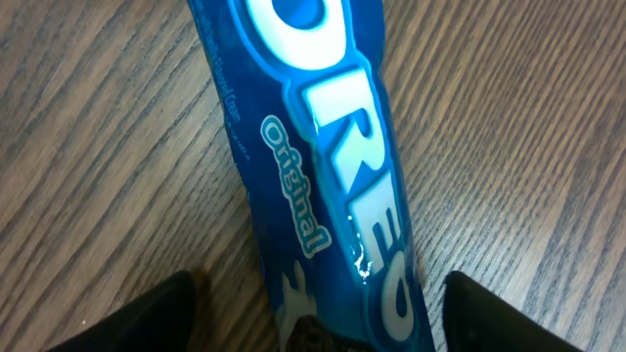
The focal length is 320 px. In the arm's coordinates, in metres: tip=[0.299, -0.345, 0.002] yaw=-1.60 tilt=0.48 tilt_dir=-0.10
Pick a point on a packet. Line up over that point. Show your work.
Packet: at (294, 49)
Spot straight below the gripper: (310, 289)
Offset right in the image ≈ -0.005 m
Offset up in the image ≈ 0.059 m
Image right, in the arm's axes = (cos(yaw), sin(yaw)) = (cos(-1.60), sin(-1.60)) = (-0.029, -1.000)
Image up, in the arm's axes = (-sin(yaw), cos(yaw)) = (1.000, -0.029)
Move = offset right · image right + offset up · image up = -0.005 · (-0.029, -1.000) + 0.059 · (1.000, -0.029) = (0.059, 0.003) m
Target = tip + move = (0.299, -0.345) + (0.059, 0.003) = (0.358, -0.342) m
Distance to move = √(0.059² + 0.003²) = 0.059 m
Lined up to begin with (within 0.02 m)? 0.059 ≥ 0.02, so no
